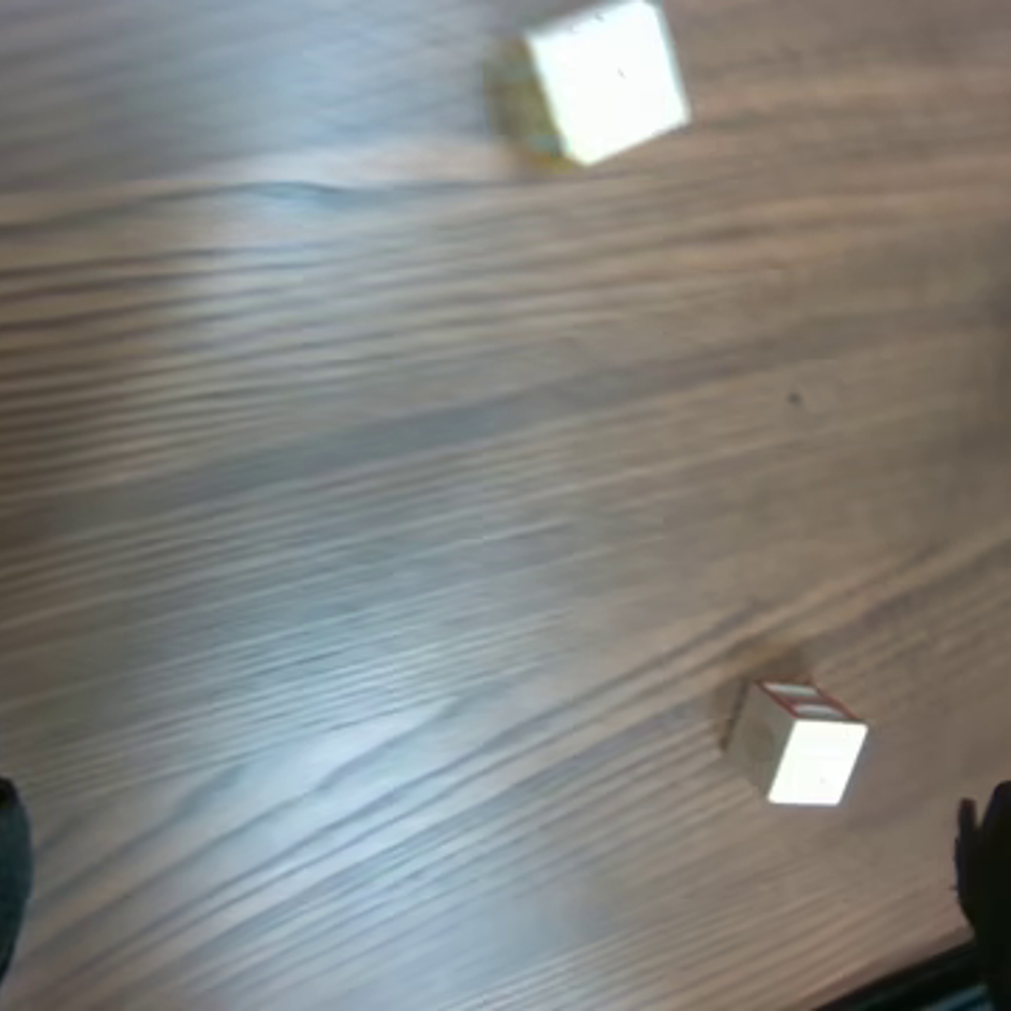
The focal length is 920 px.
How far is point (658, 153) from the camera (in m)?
0.254
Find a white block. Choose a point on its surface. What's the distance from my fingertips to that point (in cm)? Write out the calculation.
Where the fingertips would meet: pixel (478, 830), depth ≈ 9.5 cm
White block: pixel (798, 731), depth ≈ 29.6 cm
Forward = object depth − fingertip depth = 29.6 − 9.5 = 20.1 cm
Right of the fingertips ≈ 10.2 cm
Down from the fingertips ≈ 3.9 cm
Straight-line distance = √(forward² + right² + down²) = √(20.1² + 10.2² + 3.9²) = 22.9 cm
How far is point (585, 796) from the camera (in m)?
0.316
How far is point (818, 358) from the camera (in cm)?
29.1
